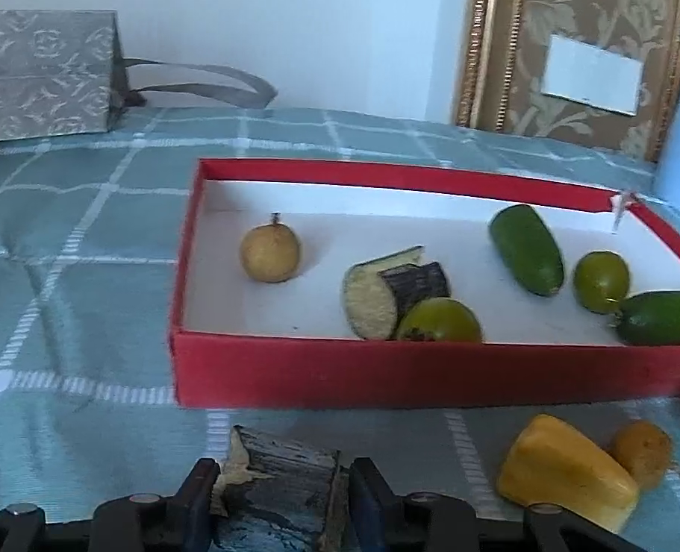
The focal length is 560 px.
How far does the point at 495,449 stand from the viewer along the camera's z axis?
0.194 m

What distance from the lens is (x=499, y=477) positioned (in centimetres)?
17.4

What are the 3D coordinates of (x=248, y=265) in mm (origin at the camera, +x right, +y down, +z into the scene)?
(-43, -5, 262)

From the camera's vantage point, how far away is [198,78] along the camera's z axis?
587 millimetres

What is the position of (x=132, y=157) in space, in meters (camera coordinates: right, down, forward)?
(-0.166, -0.100, 0.427)

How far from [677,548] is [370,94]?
0.736 metres

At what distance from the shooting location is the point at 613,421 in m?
0.214

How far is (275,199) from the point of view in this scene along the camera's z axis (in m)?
0.346

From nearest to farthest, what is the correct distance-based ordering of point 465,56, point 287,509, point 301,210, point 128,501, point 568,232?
1. point 128,501
2. point 287,509
3. point 301,210
4. point 568,232
5. point 465,56

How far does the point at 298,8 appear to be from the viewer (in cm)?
71.8

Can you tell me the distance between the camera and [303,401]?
196 mm

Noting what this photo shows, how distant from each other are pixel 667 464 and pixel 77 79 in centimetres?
51.1

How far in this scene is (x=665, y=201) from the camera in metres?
0.561

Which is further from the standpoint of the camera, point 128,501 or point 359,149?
point 359,149

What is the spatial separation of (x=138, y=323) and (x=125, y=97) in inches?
16.60

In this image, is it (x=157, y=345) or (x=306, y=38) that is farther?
(x=306, y=38)

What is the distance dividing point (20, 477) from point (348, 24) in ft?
2.415

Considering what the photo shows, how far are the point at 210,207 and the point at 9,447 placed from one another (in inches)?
8.01

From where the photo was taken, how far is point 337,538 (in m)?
0.129

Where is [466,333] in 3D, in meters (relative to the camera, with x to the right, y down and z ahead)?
(0.048, 0.021, 0.206)

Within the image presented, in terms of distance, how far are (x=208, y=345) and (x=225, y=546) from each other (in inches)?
2.71

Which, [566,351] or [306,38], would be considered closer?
[566,351]

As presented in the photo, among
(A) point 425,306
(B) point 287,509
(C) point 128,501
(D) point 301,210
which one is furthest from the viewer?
(D) point 301,210
